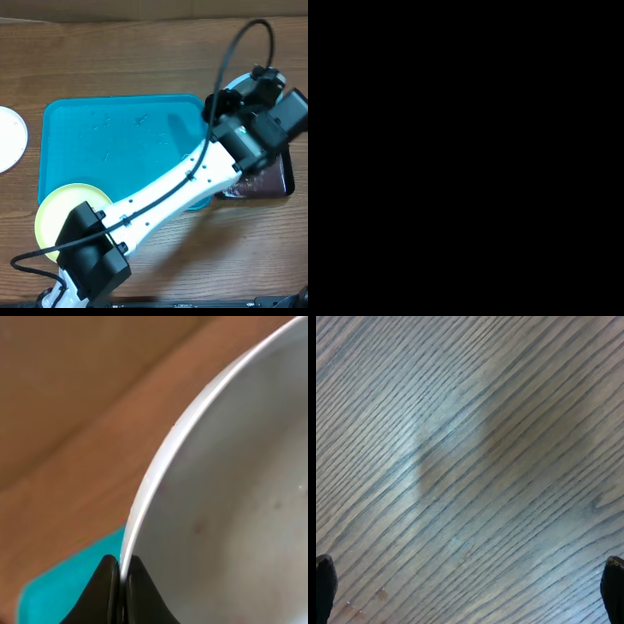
[request] Tell me how much farther the gripper must advance to line up with the light cyan plate @ (274, 478). Answer in mm.
[reply] 36
[request] Which way and how far, horizontally and vertically, to line the fingers up with the light cyan plate @ (274, 478) in mm?
[reply] right by 67 / up by 16
